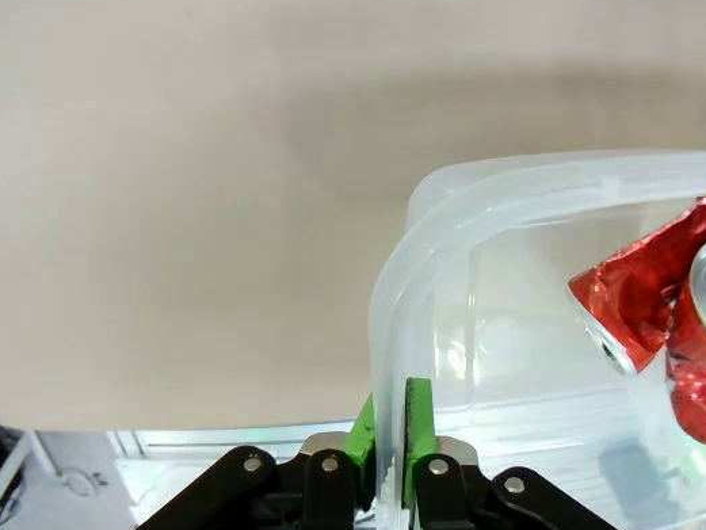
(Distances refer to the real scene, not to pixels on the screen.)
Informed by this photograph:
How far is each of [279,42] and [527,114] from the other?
0.174 m

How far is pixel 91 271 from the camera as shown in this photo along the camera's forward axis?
358 mm

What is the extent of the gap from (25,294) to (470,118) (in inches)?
15.39

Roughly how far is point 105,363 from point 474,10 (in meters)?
0.407

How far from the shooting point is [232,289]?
365 mm

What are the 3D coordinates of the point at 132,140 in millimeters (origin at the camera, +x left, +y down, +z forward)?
(157, -90, 318)

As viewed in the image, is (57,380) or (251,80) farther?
(57,380)

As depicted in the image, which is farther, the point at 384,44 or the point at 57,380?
the point at 57,380

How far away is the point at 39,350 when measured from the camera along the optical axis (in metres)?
0.388

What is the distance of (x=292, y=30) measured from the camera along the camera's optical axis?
293mm

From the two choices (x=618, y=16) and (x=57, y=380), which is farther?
(x=57, y=380)

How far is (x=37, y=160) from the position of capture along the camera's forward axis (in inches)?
12.61

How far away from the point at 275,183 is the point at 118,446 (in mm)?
515

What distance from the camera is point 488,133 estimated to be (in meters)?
0.321

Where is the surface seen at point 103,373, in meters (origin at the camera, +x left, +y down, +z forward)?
(0.226, 0.095, 0.397)

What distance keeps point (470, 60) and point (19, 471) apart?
2036 mm

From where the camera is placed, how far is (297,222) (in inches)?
13.61

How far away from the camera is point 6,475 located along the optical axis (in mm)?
1376

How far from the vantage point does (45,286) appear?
1.188ft

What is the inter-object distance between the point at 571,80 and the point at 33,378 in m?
0.532

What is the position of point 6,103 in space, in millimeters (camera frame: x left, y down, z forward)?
(269, -128, 300)
